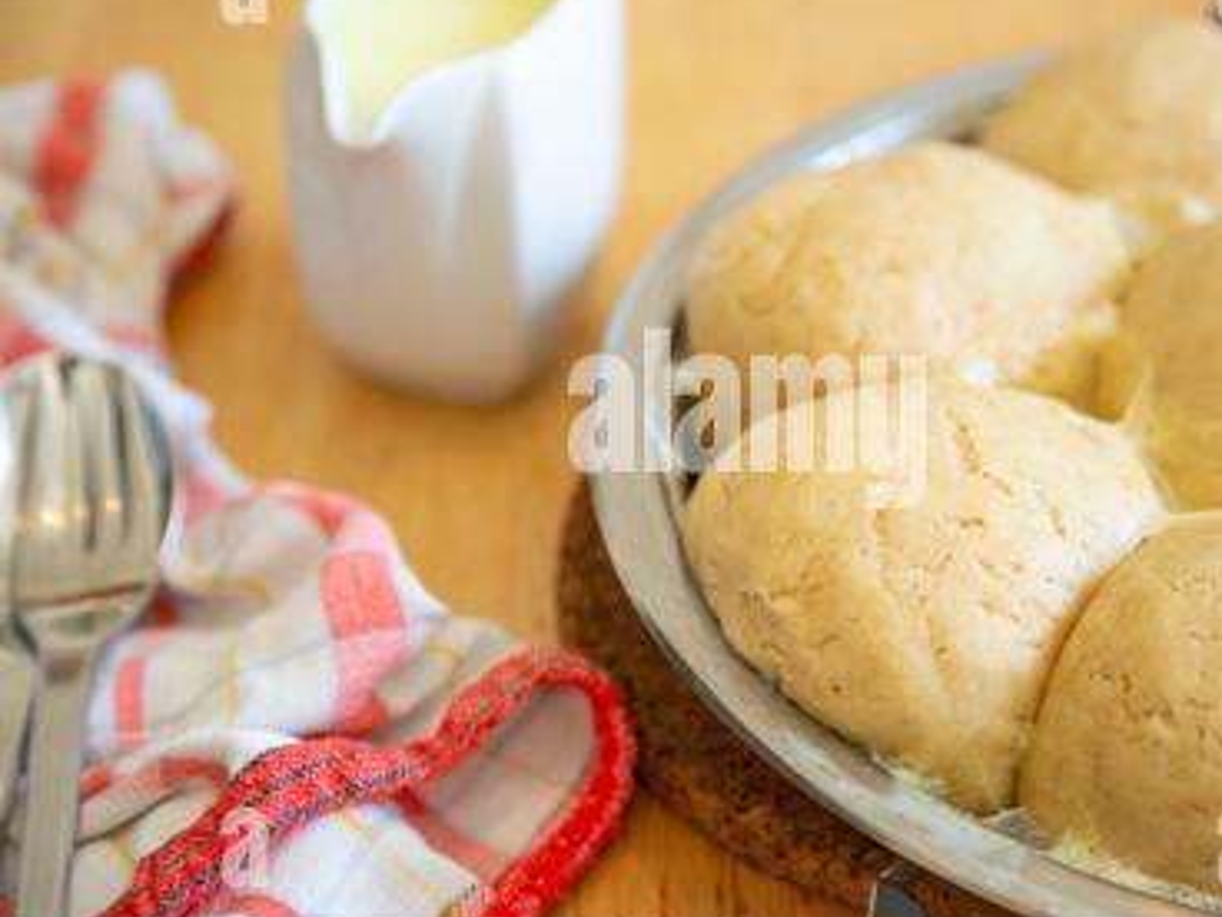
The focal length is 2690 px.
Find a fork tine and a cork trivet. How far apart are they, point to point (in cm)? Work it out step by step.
Fork tine: at (51, 456), depth ≈ 64.0 cm
Cork trivet: at (718, 755), depth ≈ 59.4 cm
Difference in the image plane ≈ 17.2 cm
Depth difference = 64.0 - 59.4 = 4.6 cm
Straight-line distance = sqrt(difference in the image plane^2 + depth difference^2) = sqrt(17.2^2 + 4.6^2) = 17.8 cm
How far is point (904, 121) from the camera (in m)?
0.712
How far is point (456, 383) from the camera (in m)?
0.705
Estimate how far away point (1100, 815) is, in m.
0.533
